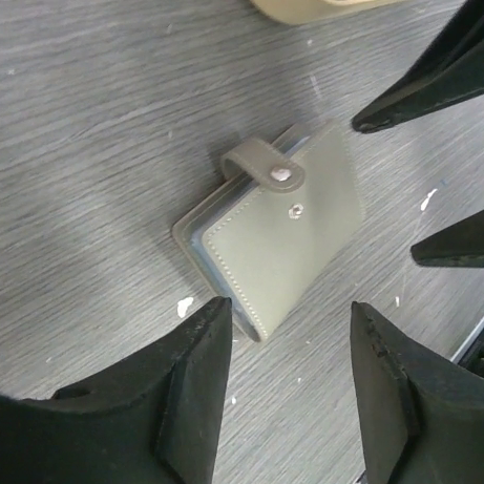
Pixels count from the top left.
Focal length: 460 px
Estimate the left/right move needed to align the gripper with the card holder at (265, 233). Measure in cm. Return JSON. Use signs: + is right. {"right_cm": -1.3}
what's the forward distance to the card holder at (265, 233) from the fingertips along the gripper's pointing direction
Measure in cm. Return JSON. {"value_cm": 6.7}
